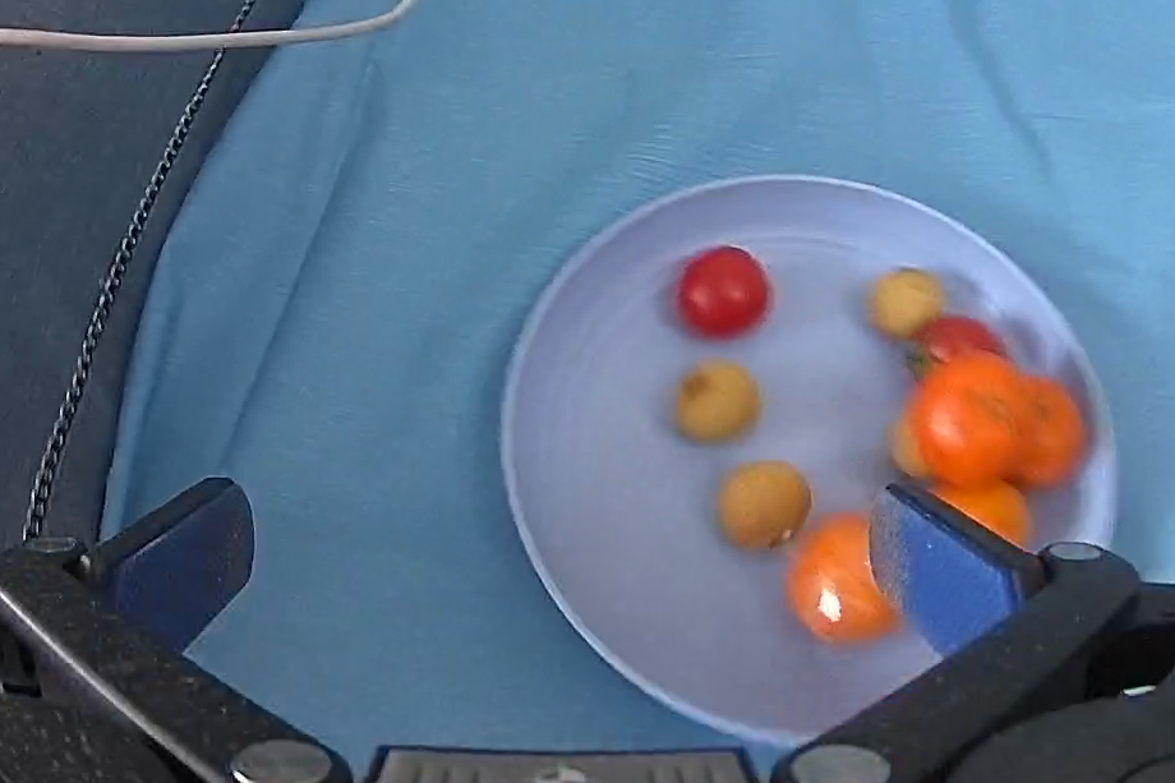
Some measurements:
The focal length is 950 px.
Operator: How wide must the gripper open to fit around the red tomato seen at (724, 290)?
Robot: 3.1 cm
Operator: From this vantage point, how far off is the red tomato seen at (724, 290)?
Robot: 30.9 cm
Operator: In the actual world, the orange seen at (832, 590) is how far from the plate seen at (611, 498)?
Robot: 7.4 cm
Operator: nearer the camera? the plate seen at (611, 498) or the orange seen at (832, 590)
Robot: the orange
